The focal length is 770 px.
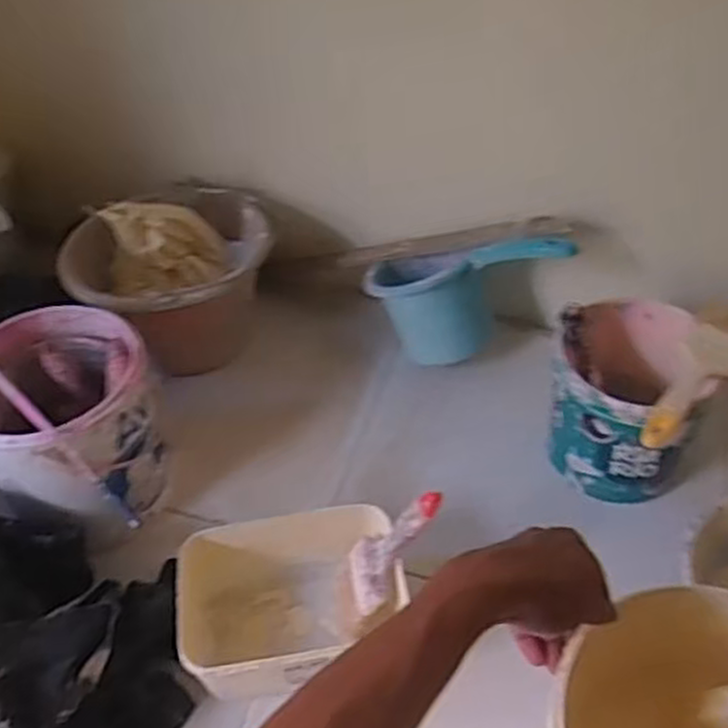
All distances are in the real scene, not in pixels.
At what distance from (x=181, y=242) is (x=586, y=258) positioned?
0.517m

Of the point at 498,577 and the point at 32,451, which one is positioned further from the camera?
the point at 32,451

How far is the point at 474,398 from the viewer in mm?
898

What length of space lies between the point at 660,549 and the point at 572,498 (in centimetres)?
9.9

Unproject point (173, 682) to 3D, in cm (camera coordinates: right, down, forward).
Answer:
(-16.9, 28.2, 68.4)

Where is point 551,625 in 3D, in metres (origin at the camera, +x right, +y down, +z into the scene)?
(0.113, 0.158, 0.467)

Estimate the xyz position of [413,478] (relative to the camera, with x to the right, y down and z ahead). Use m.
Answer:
(0.055, 0.125, 0.848)

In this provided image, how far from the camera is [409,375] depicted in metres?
0.941

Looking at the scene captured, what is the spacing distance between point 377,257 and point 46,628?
0.567m

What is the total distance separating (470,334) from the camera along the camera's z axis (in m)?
0.905

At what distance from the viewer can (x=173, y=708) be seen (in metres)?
0.679

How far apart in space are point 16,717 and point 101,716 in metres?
0.080

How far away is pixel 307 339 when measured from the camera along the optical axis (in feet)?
3.164

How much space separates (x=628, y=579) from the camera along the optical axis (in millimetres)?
796

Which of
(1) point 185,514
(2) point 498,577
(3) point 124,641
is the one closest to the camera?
(2) point 498,577

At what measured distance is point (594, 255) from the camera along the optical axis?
99.8cm

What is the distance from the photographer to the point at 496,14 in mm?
1055

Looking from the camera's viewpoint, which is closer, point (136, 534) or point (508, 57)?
point (136, 534)

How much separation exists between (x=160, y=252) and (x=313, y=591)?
17.23 inches

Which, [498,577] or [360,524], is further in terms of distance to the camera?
[360,524]

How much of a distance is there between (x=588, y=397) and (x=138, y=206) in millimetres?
535

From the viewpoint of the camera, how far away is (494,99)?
1088 mm

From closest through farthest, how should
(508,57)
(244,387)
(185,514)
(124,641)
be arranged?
(124,641), (185,514), (244,387), (508,57)
